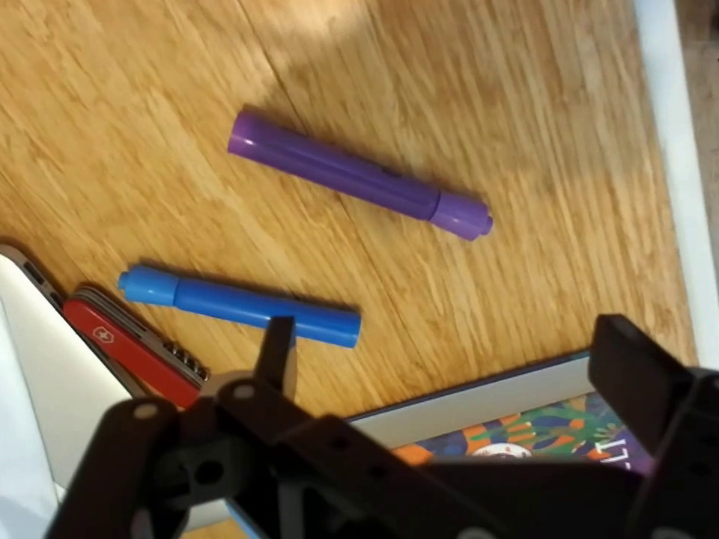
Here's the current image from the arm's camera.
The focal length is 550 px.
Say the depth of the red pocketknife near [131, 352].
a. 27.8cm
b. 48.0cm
a. 27.8cm
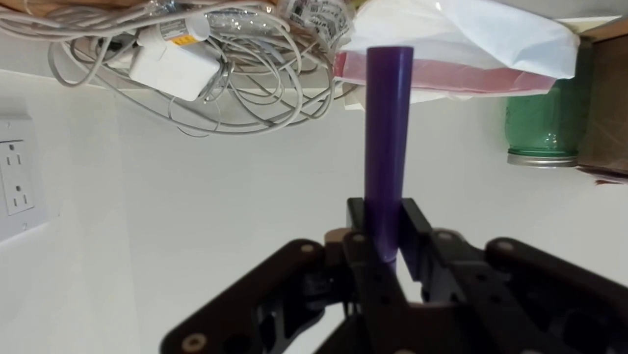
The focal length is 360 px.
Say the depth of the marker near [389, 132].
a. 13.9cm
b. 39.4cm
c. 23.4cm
a. 13.9cm
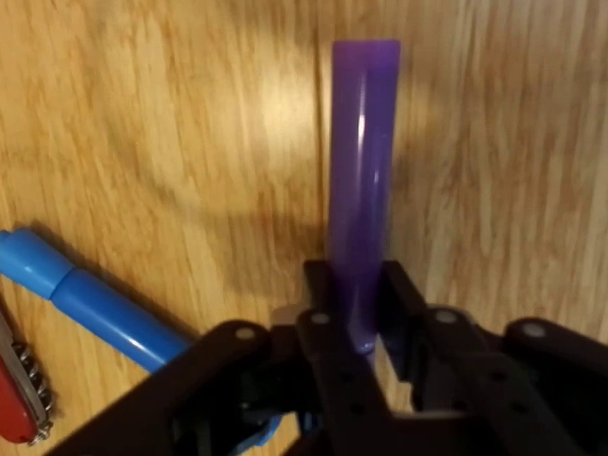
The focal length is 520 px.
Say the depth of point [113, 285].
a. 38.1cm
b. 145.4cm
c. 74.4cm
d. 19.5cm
d. 19.5cm
